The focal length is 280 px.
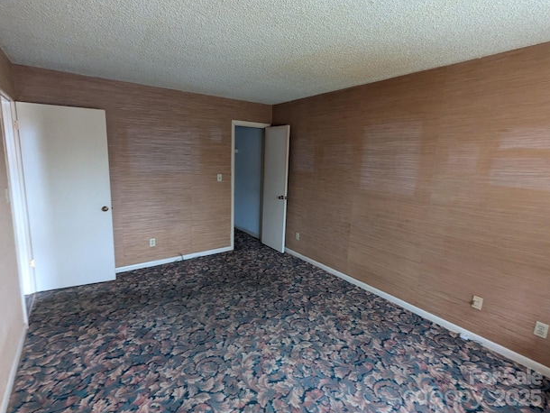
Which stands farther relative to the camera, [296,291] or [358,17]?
[296,291]

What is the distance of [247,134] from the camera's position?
5.66m

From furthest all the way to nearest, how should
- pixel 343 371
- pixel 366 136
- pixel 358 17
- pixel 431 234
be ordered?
pixel 366 136 > pixel 431 234 > pixel 343 371 > pixel 358 17

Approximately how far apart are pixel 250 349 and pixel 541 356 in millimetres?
2265

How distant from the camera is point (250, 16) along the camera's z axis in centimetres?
176

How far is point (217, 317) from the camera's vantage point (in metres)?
2.76

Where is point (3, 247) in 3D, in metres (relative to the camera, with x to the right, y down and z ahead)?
(-1.91, 0.29, 1.95)

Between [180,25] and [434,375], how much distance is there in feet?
10.3

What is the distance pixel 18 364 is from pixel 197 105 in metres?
3.36

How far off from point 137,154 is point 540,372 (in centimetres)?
455

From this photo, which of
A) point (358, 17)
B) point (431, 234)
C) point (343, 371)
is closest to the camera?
point (358, 17)

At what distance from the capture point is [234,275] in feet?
12.3

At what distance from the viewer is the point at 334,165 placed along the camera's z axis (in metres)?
3.74

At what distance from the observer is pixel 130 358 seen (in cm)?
217

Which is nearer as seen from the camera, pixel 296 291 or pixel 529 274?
pixel 529 274

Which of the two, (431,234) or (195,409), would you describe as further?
(431,234)

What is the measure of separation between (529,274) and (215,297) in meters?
2.88

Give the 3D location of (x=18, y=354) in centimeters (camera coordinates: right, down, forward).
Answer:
(-195, 113, 211)

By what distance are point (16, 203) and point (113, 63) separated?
1732mm

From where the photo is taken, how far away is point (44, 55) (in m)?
2.57

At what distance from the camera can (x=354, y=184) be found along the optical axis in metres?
3.48

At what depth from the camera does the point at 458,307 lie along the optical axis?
8.55 feet

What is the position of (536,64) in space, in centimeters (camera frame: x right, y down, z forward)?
(193, -105, 205)
